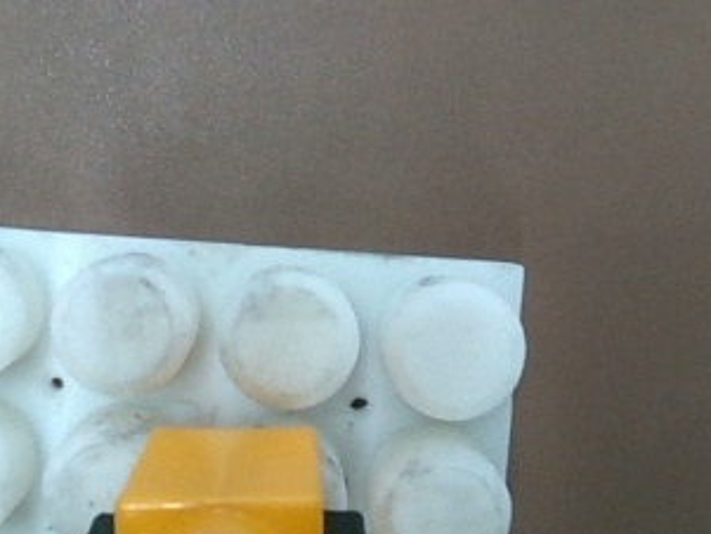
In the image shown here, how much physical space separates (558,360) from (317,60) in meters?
0.083

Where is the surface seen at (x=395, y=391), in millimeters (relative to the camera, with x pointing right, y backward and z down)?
(8, -188, 25)

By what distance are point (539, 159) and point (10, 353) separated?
11.6cm

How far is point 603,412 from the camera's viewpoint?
204mm

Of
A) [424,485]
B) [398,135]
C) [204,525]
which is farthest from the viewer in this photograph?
[398,135]

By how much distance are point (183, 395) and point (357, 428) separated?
0.119 feet

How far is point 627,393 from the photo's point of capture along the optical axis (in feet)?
0.671

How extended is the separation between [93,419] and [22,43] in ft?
0.261

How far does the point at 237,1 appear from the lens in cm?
18.9

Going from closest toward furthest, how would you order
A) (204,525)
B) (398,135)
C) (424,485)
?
1. (204,525)
2. (424,485)
3. (398,135)

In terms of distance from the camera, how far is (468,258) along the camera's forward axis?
7.79 inches

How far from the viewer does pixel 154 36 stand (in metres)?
0.188

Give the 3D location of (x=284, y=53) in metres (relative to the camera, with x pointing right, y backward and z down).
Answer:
(-0.015, -0.191, -0.045)

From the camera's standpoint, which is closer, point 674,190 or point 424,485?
point 424,485

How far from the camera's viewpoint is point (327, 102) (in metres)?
0.192

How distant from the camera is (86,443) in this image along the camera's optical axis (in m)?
0.172

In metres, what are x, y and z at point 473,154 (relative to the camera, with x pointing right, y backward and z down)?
(0.025, -0.196, -0.024)

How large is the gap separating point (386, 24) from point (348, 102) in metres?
0.018

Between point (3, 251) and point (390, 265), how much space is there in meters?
0.078

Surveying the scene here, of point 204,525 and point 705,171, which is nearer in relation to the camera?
point 204,525

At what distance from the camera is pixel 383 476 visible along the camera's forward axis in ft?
0.580

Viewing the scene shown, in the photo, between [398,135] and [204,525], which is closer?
[204,525]

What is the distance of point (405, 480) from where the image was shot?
173mm
